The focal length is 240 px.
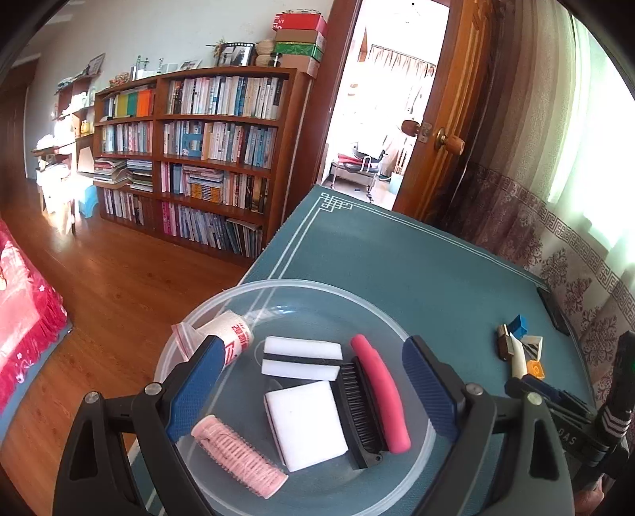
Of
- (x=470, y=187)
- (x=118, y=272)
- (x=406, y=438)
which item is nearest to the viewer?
(x=406, y=438)

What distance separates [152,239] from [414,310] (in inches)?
65.75

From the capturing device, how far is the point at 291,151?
1.106 m

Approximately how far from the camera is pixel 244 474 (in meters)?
0.111

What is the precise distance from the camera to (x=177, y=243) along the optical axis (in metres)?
1.410

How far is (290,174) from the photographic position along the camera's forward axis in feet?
4.025

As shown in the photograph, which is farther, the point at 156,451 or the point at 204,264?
the point at 204,264

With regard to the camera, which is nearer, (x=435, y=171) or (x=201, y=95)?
(x=435, y=171)

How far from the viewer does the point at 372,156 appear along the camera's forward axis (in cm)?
260.5

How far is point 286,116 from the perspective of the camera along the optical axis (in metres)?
0.875

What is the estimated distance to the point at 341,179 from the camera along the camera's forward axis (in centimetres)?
315.0

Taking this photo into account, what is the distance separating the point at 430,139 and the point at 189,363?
0.643 m

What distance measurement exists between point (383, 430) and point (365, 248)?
0.288 metres

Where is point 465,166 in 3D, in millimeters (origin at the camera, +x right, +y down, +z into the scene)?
(660, -455, 832)

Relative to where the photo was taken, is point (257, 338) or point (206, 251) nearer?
point (257, 338)

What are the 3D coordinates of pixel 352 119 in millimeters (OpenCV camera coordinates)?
(602, -2309, 3163)

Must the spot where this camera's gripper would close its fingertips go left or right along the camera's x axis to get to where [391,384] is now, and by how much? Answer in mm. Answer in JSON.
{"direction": "right", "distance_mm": 63}

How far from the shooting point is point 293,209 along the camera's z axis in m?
1.347

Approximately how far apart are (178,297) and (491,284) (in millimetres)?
1256

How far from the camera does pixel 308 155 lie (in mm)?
1169

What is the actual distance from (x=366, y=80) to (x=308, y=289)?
4119 mm

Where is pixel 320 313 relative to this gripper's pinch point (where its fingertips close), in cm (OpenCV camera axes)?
(0.8, 0.8, 11.6)

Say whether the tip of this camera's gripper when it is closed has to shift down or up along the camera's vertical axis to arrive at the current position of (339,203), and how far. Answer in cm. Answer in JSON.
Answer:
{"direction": "up", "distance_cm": 18.1}

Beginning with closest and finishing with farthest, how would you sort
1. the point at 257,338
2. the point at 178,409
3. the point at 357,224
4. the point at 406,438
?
the point at 178,409
the point at 406,438
the point at 257,338
the point at 357,224

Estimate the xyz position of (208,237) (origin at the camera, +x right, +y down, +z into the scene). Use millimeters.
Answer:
(-641, -205, 1387)

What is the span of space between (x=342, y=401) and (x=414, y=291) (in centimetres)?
21.2

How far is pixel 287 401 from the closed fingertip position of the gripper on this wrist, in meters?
0.054
